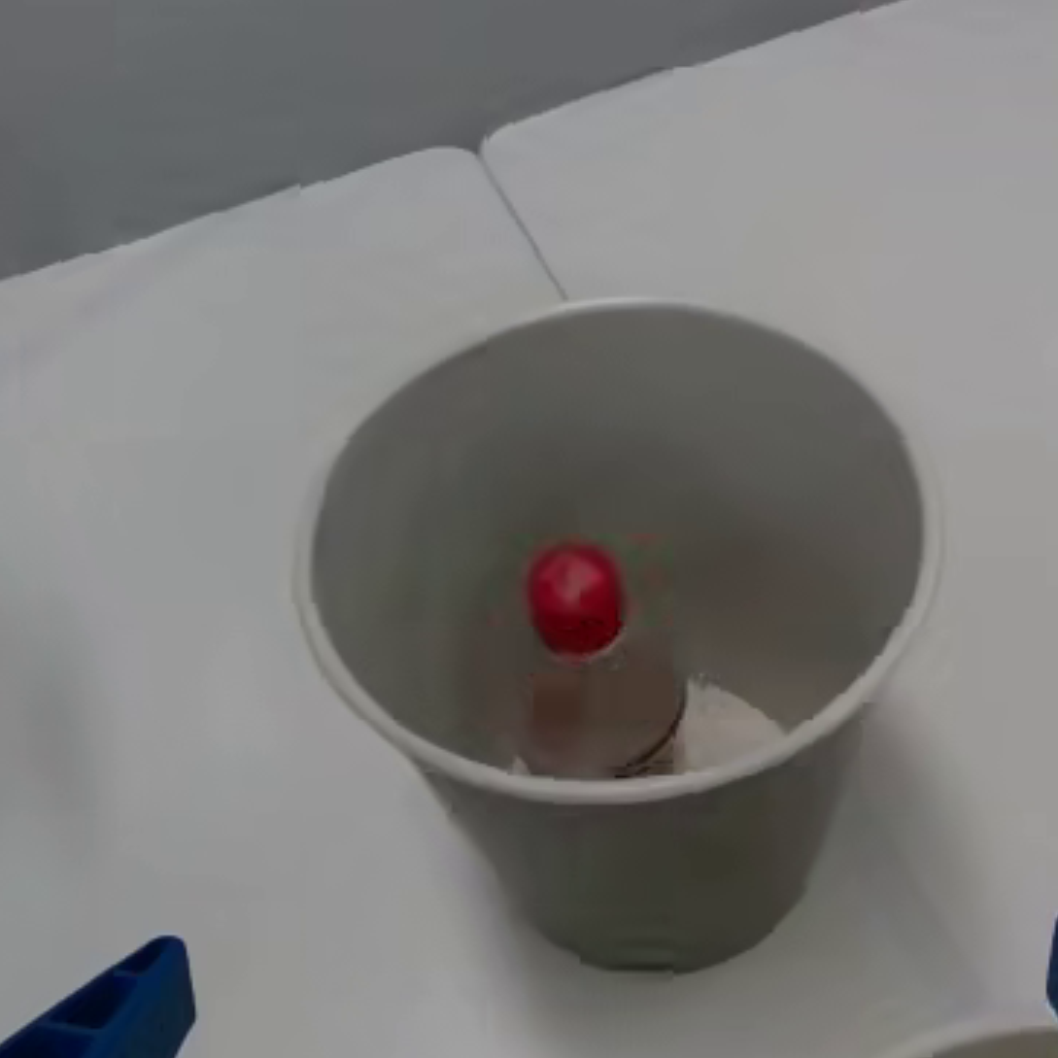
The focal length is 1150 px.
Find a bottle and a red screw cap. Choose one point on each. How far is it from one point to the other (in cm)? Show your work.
Bottle: at (596, 689), depth ≈ 37.3 cm
Red screw cap: at (569, 598), depth ≈ 35.2 cm
Offset across the image ≈ 3.0 cm
Depth offset = 37.3 − 35.2 = 2.1 cm
Straight-line distance = √(offset across the image² + depth offset²) = √(3.0² + 2.1²) = 3.7 cm
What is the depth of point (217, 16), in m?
1.313
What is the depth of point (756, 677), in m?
0.552
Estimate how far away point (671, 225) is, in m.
0.800
